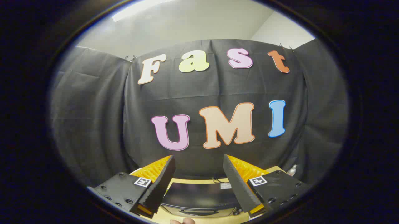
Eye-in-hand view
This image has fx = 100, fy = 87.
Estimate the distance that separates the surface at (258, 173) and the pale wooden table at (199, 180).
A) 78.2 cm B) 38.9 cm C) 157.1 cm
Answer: A) 78.2 cm
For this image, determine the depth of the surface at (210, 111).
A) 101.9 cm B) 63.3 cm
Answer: B) 63.3 cm
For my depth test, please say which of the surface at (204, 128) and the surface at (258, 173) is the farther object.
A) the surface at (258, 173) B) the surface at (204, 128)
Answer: B) the surface at (204, 128)
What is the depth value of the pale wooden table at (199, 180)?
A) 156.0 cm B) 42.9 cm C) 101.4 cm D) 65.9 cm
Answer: D) 65.9 cm
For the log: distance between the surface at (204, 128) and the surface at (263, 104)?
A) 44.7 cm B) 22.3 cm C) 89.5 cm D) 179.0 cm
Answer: A) 44.7 cm
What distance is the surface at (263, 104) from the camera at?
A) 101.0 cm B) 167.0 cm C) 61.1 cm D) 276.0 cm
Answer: C) 61.1 cm
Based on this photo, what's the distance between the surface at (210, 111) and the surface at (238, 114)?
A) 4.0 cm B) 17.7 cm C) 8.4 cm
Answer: B) 17.7 cm
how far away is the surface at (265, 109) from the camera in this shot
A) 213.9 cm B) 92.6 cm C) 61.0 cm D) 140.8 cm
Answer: C) 61.0 cm
